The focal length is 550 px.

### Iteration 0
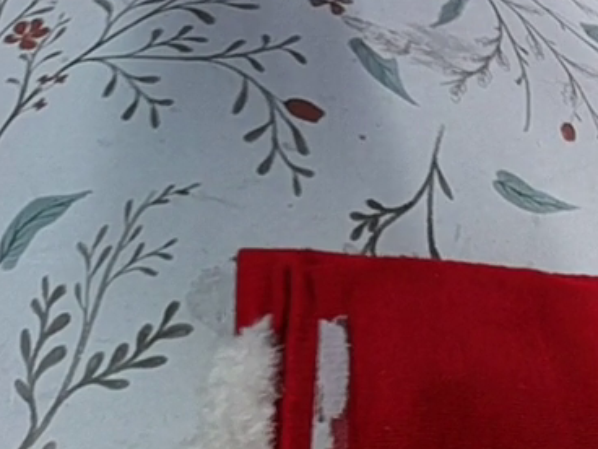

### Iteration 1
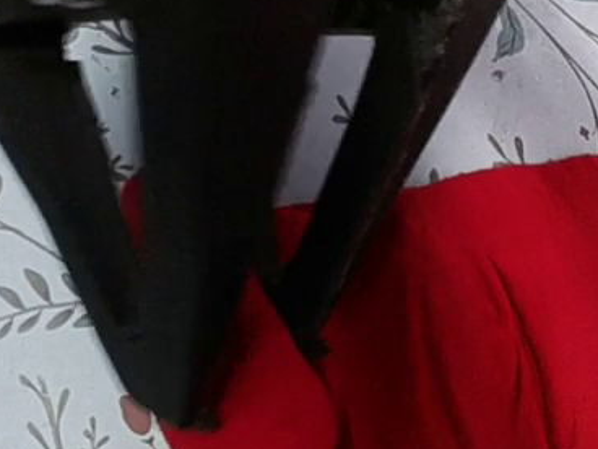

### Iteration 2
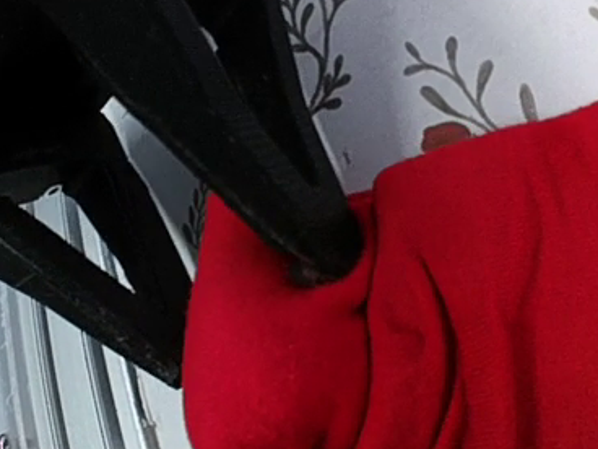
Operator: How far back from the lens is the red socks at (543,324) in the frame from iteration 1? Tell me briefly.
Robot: 11.0 cm from the camera.
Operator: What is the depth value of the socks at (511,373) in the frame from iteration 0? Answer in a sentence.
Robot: I'd estimate 11.0 cm.
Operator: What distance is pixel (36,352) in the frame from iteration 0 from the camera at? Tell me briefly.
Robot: 10.9 cm, roughly.
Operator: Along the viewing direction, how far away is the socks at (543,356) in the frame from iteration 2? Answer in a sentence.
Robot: That's 8.0 cm.
